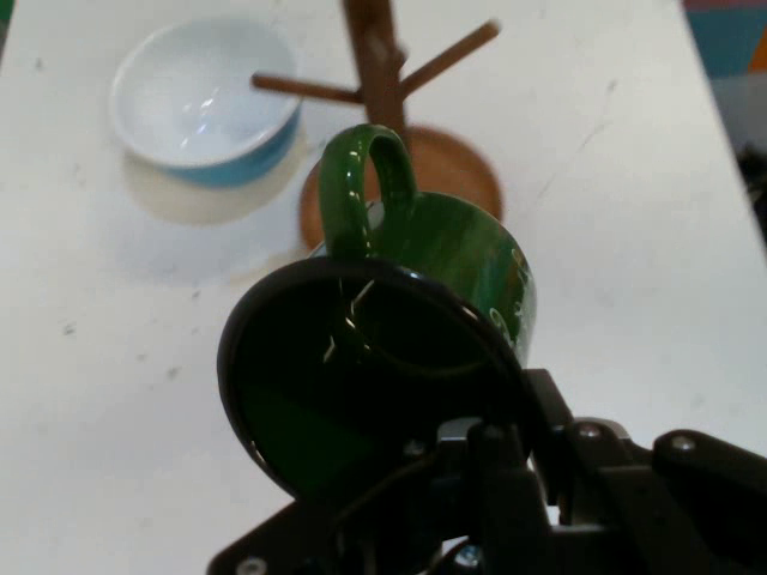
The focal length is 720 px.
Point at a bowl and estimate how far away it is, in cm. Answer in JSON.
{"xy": [187, 113], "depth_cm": 59.6}
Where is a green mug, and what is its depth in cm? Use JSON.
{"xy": [387, 336], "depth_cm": 23.3}
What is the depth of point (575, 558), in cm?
10.4
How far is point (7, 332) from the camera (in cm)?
52.9
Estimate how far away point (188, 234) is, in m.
0.550
